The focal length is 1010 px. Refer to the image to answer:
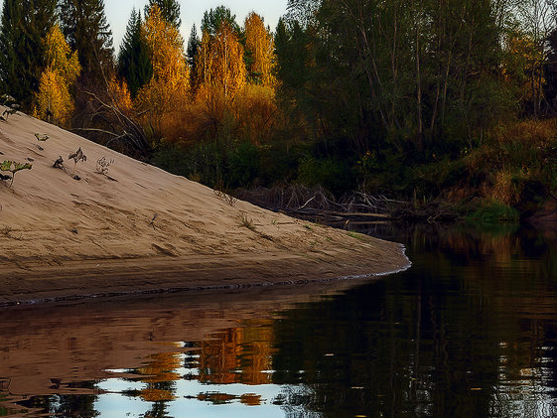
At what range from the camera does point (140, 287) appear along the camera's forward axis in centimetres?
1583

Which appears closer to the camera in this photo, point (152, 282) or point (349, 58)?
point (152, 282)

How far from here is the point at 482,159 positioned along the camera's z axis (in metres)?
47.8

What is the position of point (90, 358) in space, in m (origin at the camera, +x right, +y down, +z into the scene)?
(-1.78, 1.42, 9.58)

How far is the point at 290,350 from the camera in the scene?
1026 cm

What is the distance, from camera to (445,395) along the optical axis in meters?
7.88

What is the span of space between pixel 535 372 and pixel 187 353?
3351mm

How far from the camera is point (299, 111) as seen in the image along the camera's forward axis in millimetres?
55520

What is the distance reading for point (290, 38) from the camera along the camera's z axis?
5741cm

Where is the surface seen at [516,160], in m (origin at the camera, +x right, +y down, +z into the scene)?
(11.04, -2.27, 46.86)

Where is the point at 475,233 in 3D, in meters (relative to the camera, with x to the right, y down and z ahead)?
(6.95, 0.86, 35.88)

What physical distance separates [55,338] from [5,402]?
344 cm

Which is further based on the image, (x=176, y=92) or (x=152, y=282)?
(x=176, y=92)

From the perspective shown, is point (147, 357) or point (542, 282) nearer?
point (147, 357)

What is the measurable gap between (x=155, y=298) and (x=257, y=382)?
6.95 metres

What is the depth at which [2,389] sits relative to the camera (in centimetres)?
799

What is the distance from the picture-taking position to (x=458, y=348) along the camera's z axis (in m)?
10.3

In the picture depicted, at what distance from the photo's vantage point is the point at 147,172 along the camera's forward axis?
2099cm

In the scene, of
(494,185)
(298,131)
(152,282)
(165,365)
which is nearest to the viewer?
(165,365)

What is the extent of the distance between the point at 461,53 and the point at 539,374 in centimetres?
4324

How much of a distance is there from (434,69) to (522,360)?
43119mm

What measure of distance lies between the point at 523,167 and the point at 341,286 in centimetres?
3086

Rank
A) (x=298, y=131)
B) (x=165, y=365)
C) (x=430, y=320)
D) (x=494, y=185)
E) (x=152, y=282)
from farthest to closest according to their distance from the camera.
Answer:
(x=298, y=131), (x=494, y=185), (x=152, y=282), (x=430, y=320), (x=165, y=365)
